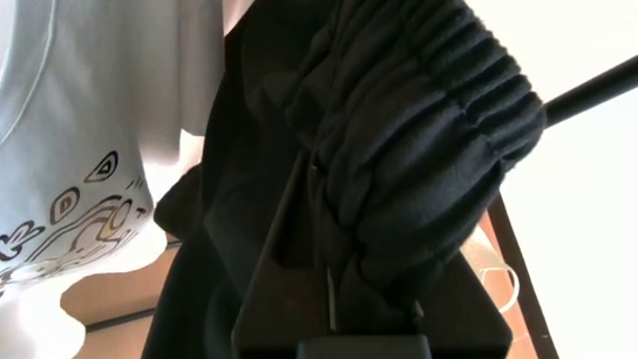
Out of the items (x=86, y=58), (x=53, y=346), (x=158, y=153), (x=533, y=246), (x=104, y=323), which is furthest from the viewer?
(x=533, y=246)

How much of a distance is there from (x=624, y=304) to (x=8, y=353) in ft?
4.853

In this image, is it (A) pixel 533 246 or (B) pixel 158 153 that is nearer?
(B) pixel 158 153

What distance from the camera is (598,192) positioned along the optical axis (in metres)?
1.173

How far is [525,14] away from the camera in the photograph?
0.682 m

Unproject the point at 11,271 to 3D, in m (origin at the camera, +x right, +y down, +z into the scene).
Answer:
(-0.249, 0.075, 0.308)

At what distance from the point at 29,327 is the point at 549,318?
153.8 cm

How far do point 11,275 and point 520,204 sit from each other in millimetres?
1491

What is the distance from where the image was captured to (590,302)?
1244 millimetres

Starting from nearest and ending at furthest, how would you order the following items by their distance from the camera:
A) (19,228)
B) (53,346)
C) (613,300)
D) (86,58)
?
(86,58) → (19,228) → (53,346) → (613,300)

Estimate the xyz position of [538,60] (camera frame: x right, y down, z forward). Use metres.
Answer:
(0.518, -0.281, 0.884)

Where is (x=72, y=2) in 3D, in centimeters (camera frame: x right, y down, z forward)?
(-12.3, -8.8, 18.6)

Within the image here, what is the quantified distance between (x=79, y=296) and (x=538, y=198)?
145.9cm

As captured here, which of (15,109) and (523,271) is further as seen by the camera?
(523,271)

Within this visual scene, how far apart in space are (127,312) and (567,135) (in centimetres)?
141.4

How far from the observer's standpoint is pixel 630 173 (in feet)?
3.575

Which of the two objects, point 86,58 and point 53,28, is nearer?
point 53,28

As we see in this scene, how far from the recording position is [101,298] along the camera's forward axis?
0.981 metres

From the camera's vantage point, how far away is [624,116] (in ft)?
3.546

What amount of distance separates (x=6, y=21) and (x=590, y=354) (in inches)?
65.38

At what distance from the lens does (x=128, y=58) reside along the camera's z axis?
25.4 centimetres

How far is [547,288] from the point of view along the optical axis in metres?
1.371

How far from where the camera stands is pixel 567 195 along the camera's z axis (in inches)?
49.61
